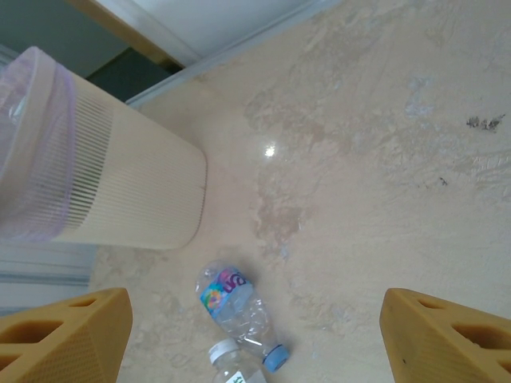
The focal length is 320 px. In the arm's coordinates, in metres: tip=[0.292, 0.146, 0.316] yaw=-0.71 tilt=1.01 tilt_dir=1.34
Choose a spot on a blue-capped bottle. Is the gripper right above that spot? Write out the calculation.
Blue-capped bottle: pixel (226, 293)
Going straight down, the gripper lands at: (432, 310)
Gap right in the image: about -0.236 m
Gap up in the image: about 0.024 m
Image right, in the arm's axes = (cos(yaw), sin(yaw)) = (cos(-0.71), sin(-0.71)) = (0.758, -0.652)
Image up, in the arm's axes = (-sin(yaw), cos(yaw)) = (0.652, 0.758)
Move = gap right * image right + gap up * image up = -0.236 * (0.758, -0.652) + 0.024 * (0.652, 0.758) = (-0.163, 0.172) m
Goal = tip + move = (0.292, 0.146) + (-0.163, 0.172) = (0.129, 0.318) m
Length of the move = sqrt((-0.163)^2 + 0.172^2) = 0.237 m
Lined up (within 0.02 m)? 0.237 >= 0.02, so no
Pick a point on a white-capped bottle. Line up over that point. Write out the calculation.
White-capped bottle: pixel (235, 369)
Going straight down, the gripper lands at: (432, 310)
Gap right in the image: about -0.229 m
Gap up in the image: about -0.068 m
Image right, in the arm's axes = (cos(yaw), sin(yaw)) = (cos(-0.71), sin(-0.71)) = (0.758, -0.652)
Image up, in the arm's axes = (-sin(yaw), cos(yaw)) = (0.652, 0.758)
Move = gap right * image right + gap up * image up = -0.229 * (0.758, -0.652) + (-0.068) * (0.652, 0.758) = (-0.218, 0.098) m
Goal = tip + move = (0.292, 0.146) + (-0.218, 0.098) = (0.074, 0.244) m
Length of the move = sqrt((-0.218)^2 + 0.098^2) = 0.239 m
Already lined up (within 0.02 m)? 0.239 >= 0.02, so no
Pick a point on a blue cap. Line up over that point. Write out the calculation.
Blue cap: pixel (277, 357)
Going straight down, the gripper lands at: (432, 310)
Gap right in the image: about -0.173 m
Gap up in the image: about -0.051 m
Image right, in the arm's axes = (cos(yaw), sin(yaw)) = (cos(-0.71), sin(-0.71)) = (0.758, -0.652)
Image up, in the arm's axes = (-sin(yaw), cos(yaw)) = (0.652, 0.758)
Move = gap right * image right + gap up * image up = -0.173 * (0.758, -0.652) + (-0.051) * (0.652, 0.758) = (-0.164, 0.074) m
Goal = tip + move = (0.292, 0.146) + (-0.164, 0.074) = (0.128, 0.220) m
Length of the move = sqrt((-0.164)^2 + 0.074^2) = 0.180 m
Already lined up (within 0.02 m)? 0.180 >= 0.02, so no
